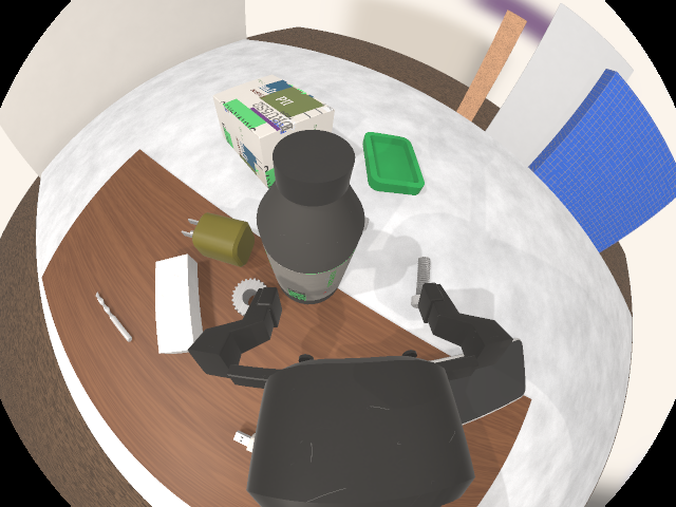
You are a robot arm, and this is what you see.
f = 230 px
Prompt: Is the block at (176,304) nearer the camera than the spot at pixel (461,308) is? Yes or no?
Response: yes

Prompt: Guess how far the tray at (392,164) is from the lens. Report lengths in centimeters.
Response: about 26.0 cm

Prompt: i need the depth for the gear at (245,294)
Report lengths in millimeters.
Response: about 164 mm

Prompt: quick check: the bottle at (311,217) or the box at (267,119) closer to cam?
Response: the bottle

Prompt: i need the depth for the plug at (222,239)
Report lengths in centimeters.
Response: about 15.6 cm

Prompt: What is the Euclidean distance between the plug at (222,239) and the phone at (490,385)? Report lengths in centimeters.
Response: about 26.7 cm

